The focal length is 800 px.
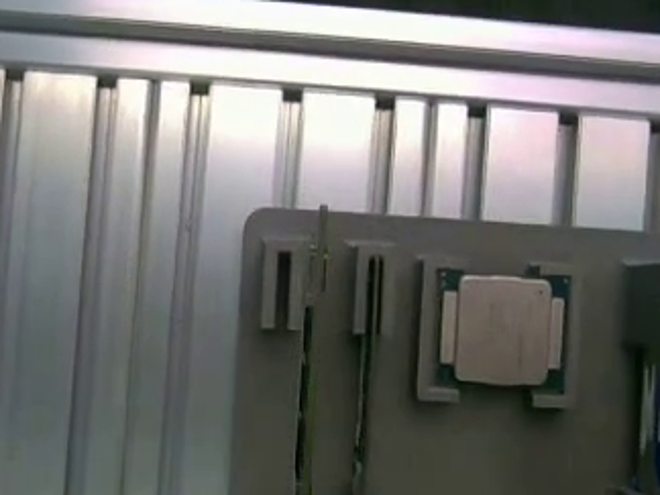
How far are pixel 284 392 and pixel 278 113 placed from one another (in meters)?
0.118

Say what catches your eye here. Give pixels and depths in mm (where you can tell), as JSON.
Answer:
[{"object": "grey holder", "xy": [459, 489], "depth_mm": 334}, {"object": "ram", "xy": [310, 400]}, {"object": "CPU", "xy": [500, 333], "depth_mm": 327}]

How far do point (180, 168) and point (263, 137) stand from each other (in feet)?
0.124

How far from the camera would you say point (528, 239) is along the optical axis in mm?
346

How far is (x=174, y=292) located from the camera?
0.336m

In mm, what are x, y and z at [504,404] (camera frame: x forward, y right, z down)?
(338, 72, 65)

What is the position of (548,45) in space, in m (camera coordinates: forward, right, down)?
(0.360, 0.094, -0.087)

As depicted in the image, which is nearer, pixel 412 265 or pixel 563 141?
pixel 412 265

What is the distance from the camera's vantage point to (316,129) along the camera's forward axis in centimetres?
34.7

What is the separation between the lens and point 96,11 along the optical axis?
13.35 inches

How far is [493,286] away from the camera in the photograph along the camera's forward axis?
1.076ft

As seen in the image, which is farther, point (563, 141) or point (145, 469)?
point (563, 141)

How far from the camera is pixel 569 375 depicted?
1.088ft

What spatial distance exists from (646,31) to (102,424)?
3.863 feet

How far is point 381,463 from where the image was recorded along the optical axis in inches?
13.04

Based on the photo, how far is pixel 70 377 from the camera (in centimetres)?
32.8
